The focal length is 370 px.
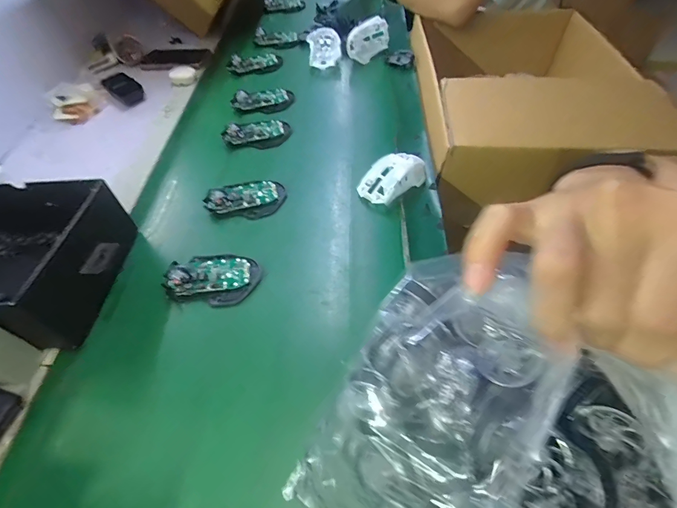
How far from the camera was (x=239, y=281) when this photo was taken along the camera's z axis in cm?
45.7

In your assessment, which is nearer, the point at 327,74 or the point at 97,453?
the point at 97,453

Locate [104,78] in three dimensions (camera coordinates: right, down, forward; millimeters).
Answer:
(-520, -389, 814)

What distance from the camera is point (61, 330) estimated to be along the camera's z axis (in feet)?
1.282

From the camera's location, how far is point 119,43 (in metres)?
0.874

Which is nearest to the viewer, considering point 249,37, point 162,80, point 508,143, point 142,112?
point 142,112

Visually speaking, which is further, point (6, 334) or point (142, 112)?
point (142, 112)

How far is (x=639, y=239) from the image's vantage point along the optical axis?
5.35 inches

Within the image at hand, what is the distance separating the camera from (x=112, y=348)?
429mm

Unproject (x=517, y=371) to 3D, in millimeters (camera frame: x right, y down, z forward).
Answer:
(76, 50, 157)

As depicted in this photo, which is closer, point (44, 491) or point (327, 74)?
point (44, 491)

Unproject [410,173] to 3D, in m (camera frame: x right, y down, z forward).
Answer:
(0.106, -0.119, 0.543)

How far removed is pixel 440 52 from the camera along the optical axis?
1055 mm

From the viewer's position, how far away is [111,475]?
1.174 ft

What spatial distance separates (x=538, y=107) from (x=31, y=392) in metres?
1.064

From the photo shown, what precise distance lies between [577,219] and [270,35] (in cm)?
100.2

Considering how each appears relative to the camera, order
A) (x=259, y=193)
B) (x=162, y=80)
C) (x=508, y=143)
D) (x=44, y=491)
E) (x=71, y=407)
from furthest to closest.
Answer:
1. (x=508, y=143)
2. (x=162, y=80)
3. (x=259, y=193)
4. (x=71, y=407)
5. (x=44, y=491)

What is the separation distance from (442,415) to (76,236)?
0.460 meters

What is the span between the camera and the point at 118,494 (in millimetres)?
348

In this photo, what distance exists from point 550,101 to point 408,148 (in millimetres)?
475

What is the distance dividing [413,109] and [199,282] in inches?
20.52

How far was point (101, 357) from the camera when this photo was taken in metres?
0.422

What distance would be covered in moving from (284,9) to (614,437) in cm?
130.1
